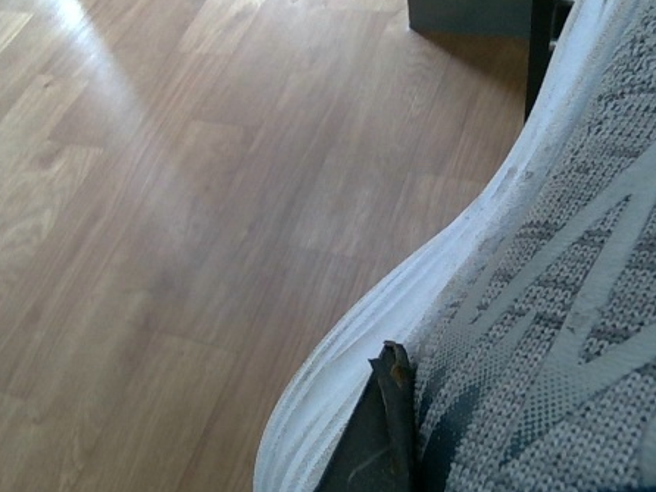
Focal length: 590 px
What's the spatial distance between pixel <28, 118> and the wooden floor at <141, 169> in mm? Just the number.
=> 267
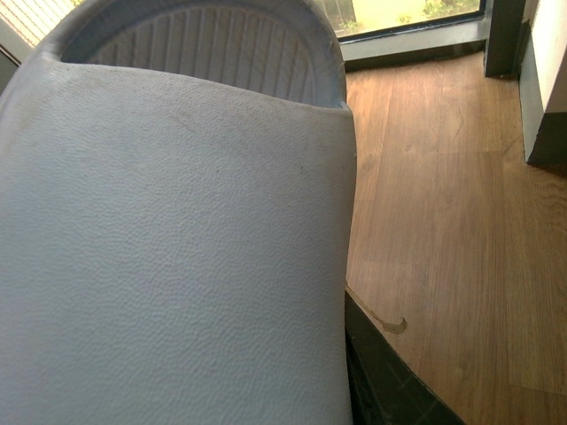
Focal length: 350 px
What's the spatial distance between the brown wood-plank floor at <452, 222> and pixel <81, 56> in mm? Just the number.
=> 602
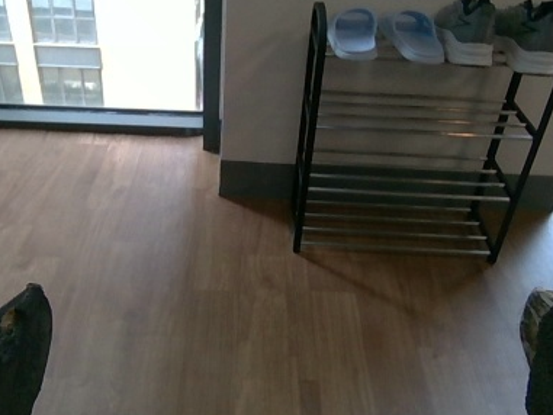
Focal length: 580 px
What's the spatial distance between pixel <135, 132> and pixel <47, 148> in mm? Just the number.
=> 275
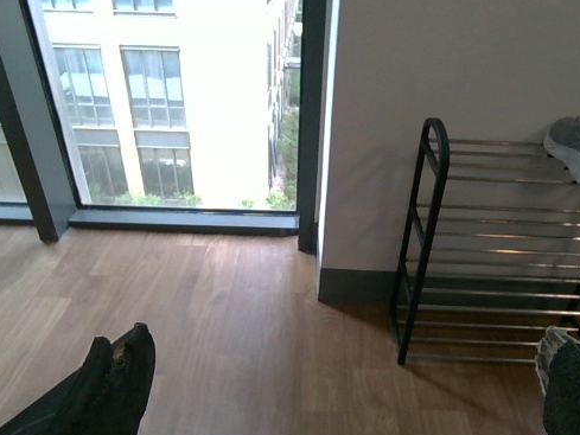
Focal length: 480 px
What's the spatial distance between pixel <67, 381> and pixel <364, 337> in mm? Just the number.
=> 1014
